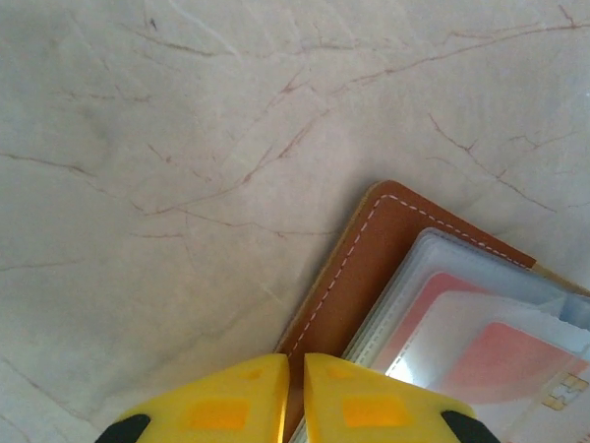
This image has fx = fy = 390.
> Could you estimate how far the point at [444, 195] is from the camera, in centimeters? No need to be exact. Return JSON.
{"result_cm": 10}
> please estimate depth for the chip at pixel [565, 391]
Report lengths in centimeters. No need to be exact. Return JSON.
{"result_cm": 10}
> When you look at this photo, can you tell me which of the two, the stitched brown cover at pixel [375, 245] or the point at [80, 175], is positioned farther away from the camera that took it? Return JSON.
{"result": "stitched brown cover at pixel [375, 245]"}
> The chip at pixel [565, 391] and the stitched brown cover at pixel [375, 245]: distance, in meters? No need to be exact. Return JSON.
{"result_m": 0.06}
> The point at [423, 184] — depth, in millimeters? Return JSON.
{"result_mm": 93}
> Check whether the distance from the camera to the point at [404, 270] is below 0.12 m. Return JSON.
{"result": true}
